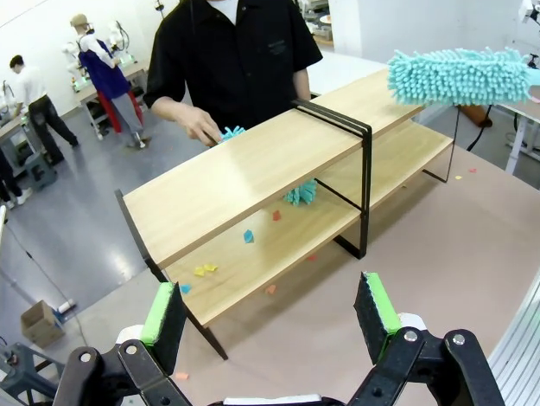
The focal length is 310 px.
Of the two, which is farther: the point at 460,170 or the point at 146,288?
the point at 146,288

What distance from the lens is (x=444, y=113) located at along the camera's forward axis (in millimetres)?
2238

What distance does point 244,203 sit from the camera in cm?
45.5

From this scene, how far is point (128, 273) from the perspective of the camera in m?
1.86

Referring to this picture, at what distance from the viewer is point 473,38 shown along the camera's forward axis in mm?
2509

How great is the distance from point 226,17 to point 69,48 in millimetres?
3808

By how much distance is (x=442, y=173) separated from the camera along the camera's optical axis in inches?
36.08

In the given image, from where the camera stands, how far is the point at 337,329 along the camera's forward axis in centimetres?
62.4

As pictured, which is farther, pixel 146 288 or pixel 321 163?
pixel 146 288

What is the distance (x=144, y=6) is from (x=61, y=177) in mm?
2781

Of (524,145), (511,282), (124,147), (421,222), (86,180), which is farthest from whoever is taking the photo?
(124,147)

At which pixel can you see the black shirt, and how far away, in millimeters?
[251,60], 755 millimeters

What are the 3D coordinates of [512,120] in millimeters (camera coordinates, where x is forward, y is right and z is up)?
(2489, 2527, 862)

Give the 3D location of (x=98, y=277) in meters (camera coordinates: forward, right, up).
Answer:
(1.863, -1.163, -0.500)

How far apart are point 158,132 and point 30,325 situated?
243.5 centimetres

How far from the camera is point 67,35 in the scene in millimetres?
3372

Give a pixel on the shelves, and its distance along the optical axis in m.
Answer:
(251,167), 0.518 m

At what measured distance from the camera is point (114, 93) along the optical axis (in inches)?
99.82

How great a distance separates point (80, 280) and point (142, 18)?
390.1cm
